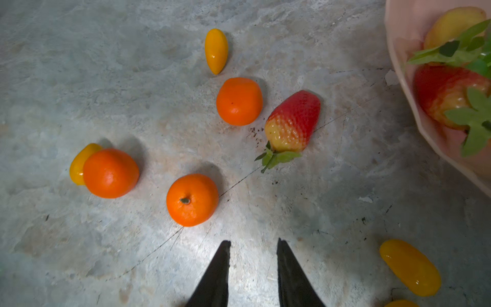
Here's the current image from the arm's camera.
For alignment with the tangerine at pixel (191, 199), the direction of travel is left.
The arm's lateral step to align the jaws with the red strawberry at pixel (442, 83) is 12.8cm to the right.
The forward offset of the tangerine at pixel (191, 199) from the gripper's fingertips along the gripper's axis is 4.6cm.
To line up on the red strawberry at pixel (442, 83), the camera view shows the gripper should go up.
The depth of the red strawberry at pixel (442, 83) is 11.5cm.
